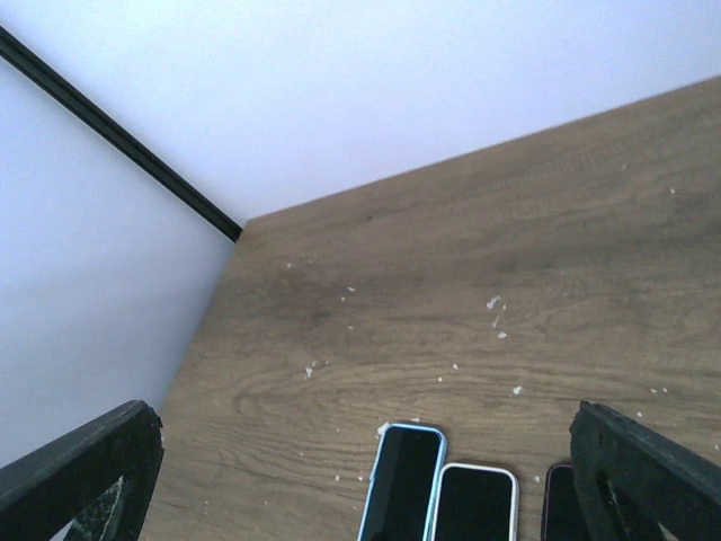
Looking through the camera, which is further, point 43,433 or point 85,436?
point 43,433

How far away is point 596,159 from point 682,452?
0.571 m

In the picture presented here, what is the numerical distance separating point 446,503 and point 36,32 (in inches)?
36.01

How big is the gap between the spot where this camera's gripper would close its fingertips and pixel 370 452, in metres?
0.446

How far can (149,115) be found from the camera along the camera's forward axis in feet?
2.669

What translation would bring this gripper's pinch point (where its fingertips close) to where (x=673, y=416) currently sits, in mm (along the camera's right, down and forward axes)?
(260, 87, 266)

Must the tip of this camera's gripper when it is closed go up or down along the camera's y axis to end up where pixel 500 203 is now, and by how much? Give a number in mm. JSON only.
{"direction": "up", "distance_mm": 127}

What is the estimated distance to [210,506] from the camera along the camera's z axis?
598 millimetres

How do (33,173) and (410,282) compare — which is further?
(33,173)

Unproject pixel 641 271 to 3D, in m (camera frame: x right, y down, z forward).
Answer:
(0.288, 0.001, 0.442)

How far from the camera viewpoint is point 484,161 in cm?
67.1

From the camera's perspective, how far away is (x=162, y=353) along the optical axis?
890 mm

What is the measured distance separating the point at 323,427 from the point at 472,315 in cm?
23.7

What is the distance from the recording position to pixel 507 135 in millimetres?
663

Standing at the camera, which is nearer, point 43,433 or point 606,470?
point 606,470

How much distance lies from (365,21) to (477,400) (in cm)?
48.7

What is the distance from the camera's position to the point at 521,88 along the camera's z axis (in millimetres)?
594

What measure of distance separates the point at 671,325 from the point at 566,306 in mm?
96

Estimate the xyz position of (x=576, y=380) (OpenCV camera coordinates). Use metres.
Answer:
(0.210, 0.106, 0.421)

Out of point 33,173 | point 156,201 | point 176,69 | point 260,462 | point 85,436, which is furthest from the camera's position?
point 156,201

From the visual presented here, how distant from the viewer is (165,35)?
0.657 m

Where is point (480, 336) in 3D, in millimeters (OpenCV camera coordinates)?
(141, 76, 508)

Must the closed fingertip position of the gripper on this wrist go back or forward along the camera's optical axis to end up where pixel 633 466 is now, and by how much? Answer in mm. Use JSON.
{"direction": "back", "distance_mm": 22}

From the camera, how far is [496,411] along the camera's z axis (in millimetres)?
449

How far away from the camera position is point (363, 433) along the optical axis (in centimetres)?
52.6

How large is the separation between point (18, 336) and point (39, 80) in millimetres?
443

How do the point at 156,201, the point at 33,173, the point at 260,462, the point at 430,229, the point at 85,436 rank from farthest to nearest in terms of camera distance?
the point at 156,201
the point at 33,173
the point at 430,229
the point at 260,462
the point at 85,436
